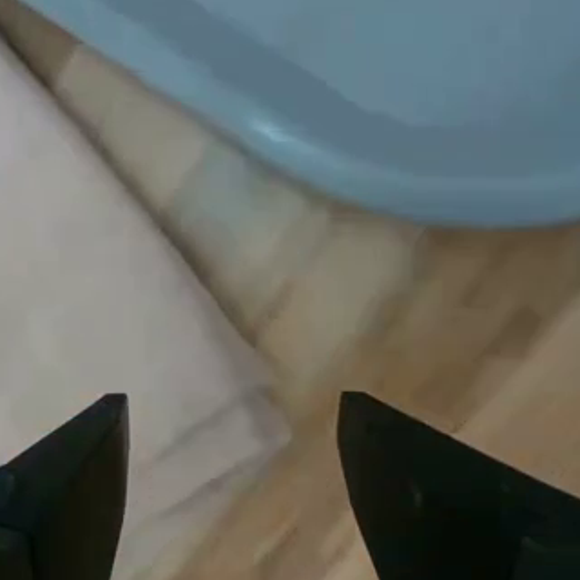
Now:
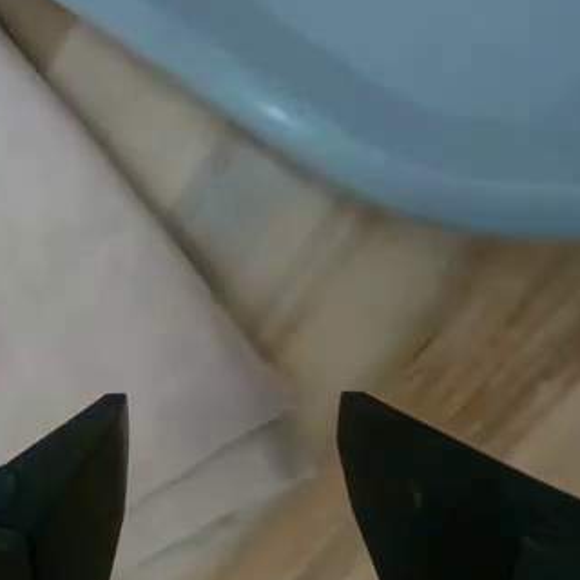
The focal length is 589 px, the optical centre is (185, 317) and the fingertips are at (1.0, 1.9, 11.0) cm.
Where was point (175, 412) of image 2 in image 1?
[167, 390]
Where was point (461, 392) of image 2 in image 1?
[422, 368]
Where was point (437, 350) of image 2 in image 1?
[401, 331]
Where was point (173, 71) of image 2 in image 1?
[163, 87]
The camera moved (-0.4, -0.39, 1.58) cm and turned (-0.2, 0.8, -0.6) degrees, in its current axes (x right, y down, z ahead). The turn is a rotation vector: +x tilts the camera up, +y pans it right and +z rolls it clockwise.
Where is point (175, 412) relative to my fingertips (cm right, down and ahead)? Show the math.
Same point in image 1: (167, 390)
Lens distortion: small
Corrected for the turn = (167, 390) rotated by (0.2, -0.8, 0.6) degrees = (158, 388)
Parallax in y = 388 - 412 = -24 px
Pixels from centre = 388 - 317 = 71 px
Depth = (focal length · move down - pixels from centre · move ahead) / parallax = (589 · (-0.39) - 71 · 1.58) / (-24) = (-229.71 - 112.18) / (-24) = -341.89 / (-24) = 14.2 cm
Right of the camera = (x - centre x) · depth / focal length = (175 - 185) · 14.2 / 589 = -0.2 cm
Down from the camera = (y - centre y) · depth / focal length = (412 - 317) · 14.2 / 589 = 2.3 cm
Offset = (right, down, depth) - fingertips = (-0.2, 2.3, 14.2) - (1.0, 1.9, 11.0) = (-1.2, 0.4, 3.2) cm
Would closing now pinch that exact spot? no
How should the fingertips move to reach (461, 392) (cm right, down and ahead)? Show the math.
Same point in image 1: (422, 368)
Lens distortion: small
Corrected for the turn = (422, 368) rotated by (0.2, -0.8, 0.6) degrees = (412, 368)
Parallax in x = 412 - 461 = -49 px
Pixels from centre = 412 - 185 = 227 px
Depth = (focal length · move right - pixels from centre · move ahead) / parallax = (589 · (-0.4) - 227 · 1.58) / (-49) = (-235.6 - 358.66) / (-49) = -594.26 / (-49) = 12.1 cm
Right of the camera = (x - centre x) · depth / focal length = (461 - 185) · 12.1 / 589 = 5.7 cm
Down from the camera = (y - centre y) · depth / focal length = (392 - 317) · 12.1 / 589 = 1.5 cm
Offset = (right, down, depth) - fingertips = (5.7, 1.5, 12.1) - (1.0, 1.9, 11.0) = (4.7, -0.4, 1.1) cm
Would closing now pinch that exact spot? maybe
